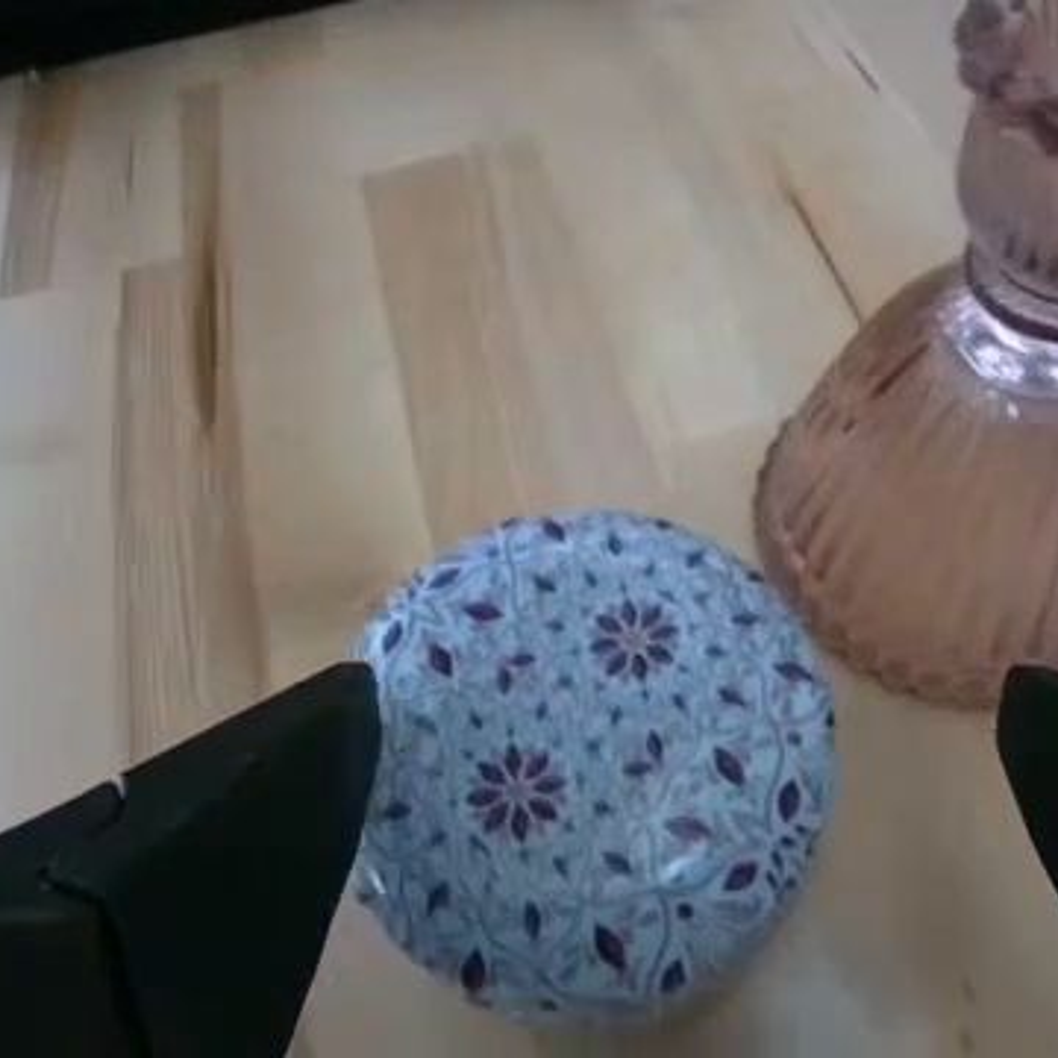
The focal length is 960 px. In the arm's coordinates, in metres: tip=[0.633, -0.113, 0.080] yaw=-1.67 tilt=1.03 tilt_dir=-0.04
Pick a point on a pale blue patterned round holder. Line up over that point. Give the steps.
Pale blue patterned round holder: at (603, 794)
Where the gripper would land: (696, 715)
Error right in the image ≈ -0.011 m
Error up in the image ≈ -0.009 m
Image right, in the arm's axes = (cos(yaw), sin(yaw)) = (cos(-1.67), sin(-1.67)) = (-0.099, -0.995)
Image up, in the arm's axes = (-sin(yaw), cos(yaw)) = (0.995, -0.099)
Move = error right · image right + error up · image up = -0.011 · (-0.099, -0.995) + (-0.009) · (0.995, -0.099) = (-0.008, 0.012) m
Goal = tip + move = (0.633, -0.113) + (-0.008, 0.012) = (0.625, -0.101) m
Length of the move = √((-0.008)² + 0.012²) = 0.014 m
Lined up before moving (within 0.02 m)? 0.014 < 0.02, so yes
